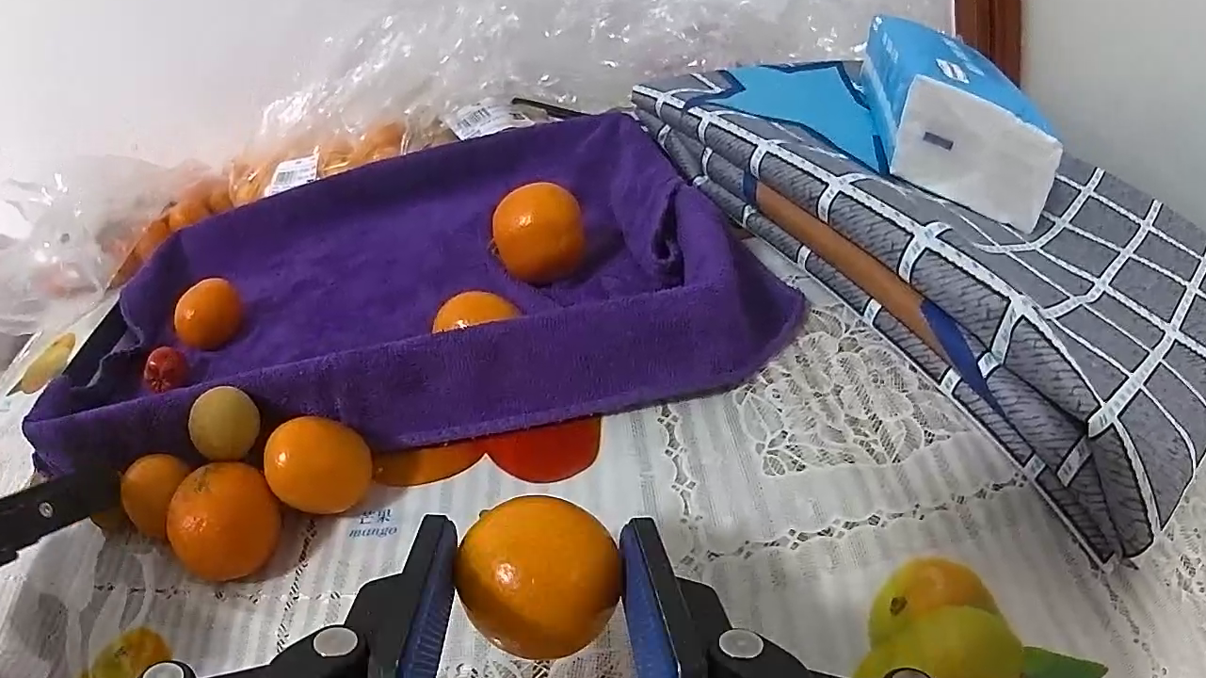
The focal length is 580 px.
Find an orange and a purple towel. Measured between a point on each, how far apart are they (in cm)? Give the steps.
Orange: at (535, 567), depth ≈ 10.2 cm
Purple towel: at (341, 269), depth ≈ 30.8 cm
Gap across the image ≈ 14.7 cm
Depth gap = 30.8 − 10.2 = 20.6 cm
Distance = √(gap across the image² + depth gap²) = √(14.7² + 20.6²) = 25.3 cm
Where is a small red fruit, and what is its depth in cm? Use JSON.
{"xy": [163, 367], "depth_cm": 24.4}
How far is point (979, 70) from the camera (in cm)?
19.9
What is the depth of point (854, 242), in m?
0.184
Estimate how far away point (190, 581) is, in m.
0.171
